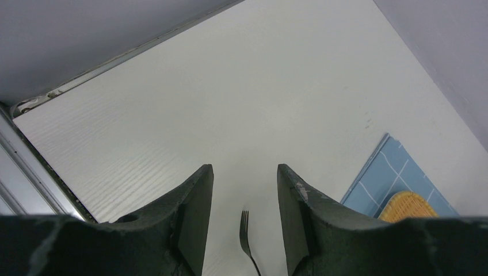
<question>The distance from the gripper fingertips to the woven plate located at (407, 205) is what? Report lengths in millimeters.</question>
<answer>436 mm</answer>
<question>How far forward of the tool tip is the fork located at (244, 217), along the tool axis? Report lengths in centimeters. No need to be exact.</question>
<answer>6 cm</answer>
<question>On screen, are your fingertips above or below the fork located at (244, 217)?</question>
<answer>above</answer>
